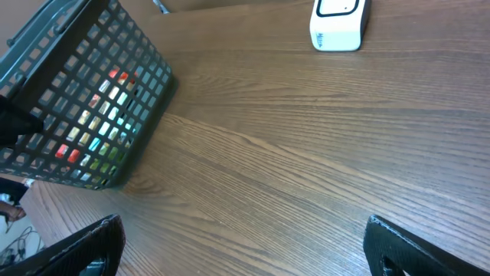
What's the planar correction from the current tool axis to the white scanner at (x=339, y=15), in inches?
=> Move 6.5 in right and 3.3 in up.
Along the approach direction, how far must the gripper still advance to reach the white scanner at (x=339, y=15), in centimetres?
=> Around 40.2 cm forward.
